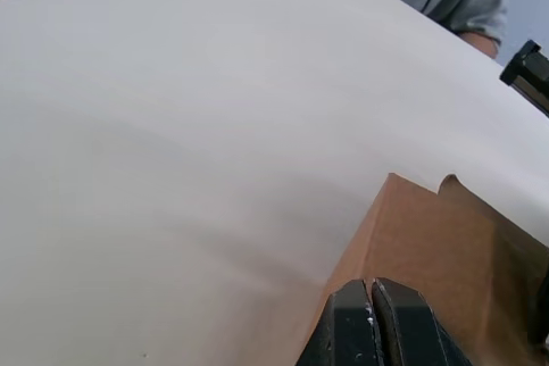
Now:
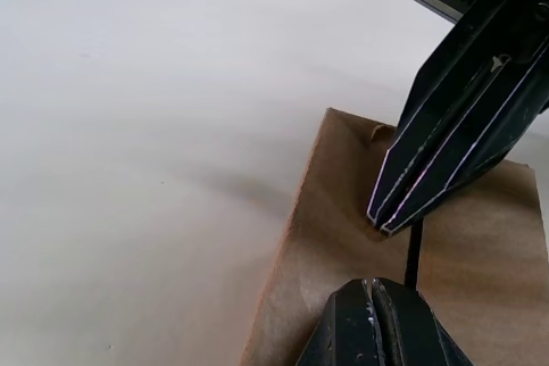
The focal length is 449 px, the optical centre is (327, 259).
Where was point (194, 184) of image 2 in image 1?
[239, 210]
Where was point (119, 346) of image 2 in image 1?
[158, 352]
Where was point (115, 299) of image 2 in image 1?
[157, 305]
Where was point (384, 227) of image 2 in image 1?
moved
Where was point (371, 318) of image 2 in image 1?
on the gripper
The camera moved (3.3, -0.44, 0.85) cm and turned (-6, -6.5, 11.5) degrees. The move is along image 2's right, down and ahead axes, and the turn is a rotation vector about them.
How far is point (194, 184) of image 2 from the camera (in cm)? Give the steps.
Match in image 1: (239, 210)
Lens distortion: small
With the camera's turn undone = (239, 210) rotated by (6, 6.5, -11.5) degrees = (277, 177)
Shift in x = 277 − 194 = 83 px
Pixels from centre = 277 − 327 = -50 px
Depth = (focal length × move right − pixels from centre × move ahead) / shift = (449 × 3.3 − (-50) × 0.85) / 83 = (1481.7 − (-42.5)) / 83 = 1524.2 / 83 = 18.4 cm
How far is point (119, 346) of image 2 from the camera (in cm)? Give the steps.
Match in image 1: (158, 352)
Lens distortion: small
With the camera's turn undone = (158, 352) rotated by (6, 6.5, -11.5) degrees = (232, 327)
Shift in x = 232 − 119 = 113 px
Pixels from centre = 232 − 327 = -95 px
Depth = (focal length × move right − pixels from centre × move ahead) / shift = (449 × 3.3 − (-95) × 0.85) / 113 = (1481.7 − (-80.75)) / 113 = 1562.45 / 113 = 13.8 cm
